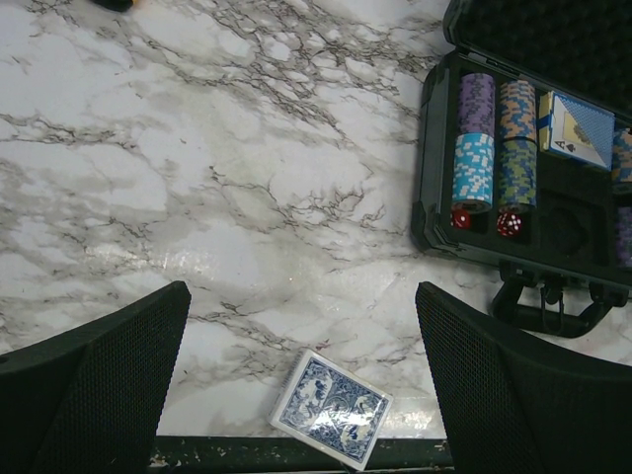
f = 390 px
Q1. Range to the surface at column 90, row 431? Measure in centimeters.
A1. 9cm

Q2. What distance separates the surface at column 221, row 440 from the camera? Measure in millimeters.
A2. 316mm

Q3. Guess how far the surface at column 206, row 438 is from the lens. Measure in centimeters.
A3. 31cm

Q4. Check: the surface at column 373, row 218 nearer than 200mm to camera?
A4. no

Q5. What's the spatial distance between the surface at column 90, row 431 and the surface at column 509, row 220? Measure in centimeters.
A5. 38cm

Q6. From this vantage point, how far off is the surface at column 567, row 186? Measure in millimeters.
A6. 406mm

